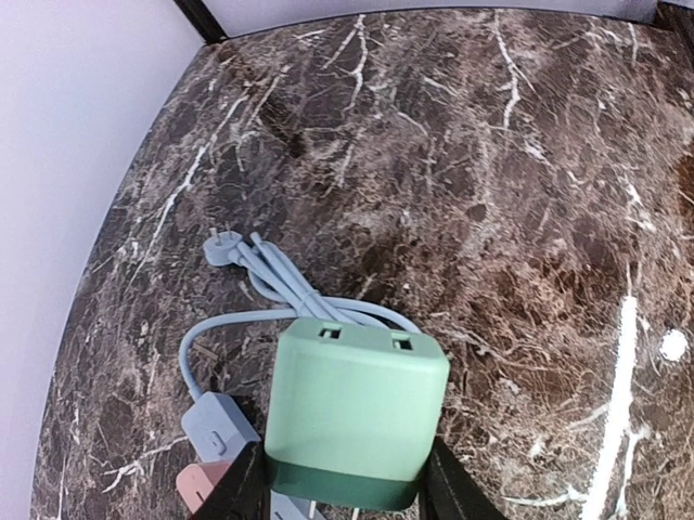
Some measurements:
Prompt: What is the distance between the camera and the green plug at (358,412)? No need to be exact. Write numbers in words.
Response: seventy-nine millimetres

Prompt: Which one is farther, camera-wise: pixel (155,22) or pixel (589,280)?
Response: pixel (155,22)

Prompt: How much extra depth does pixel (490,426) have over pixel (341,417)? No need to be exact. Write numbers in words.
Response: one hundred thirty-four millimetres

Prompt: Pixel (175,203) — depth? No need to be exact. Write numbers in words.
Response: three hundred ninety-six millimetres

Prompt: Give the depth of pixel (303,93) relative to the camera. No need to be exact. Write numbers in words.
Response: three hundred ninety millimetres

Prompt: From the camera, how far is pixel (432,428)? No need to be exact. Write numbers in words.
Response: seventy-nine millimetres

